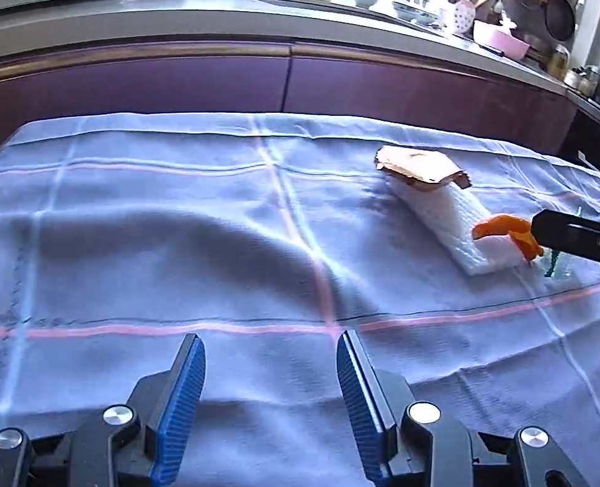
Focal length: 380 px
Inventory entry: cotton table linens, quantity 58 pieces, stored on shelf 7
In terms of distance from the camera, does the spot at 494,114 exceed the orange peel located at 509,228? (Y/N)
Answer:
Y
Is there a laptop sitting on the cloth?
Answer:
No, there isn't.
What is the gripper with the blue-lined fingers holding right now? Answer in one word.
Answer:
Nothing
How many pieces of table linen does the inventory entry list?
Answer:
58 pieces
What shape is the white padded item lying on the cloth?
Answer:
Roughly rectangular
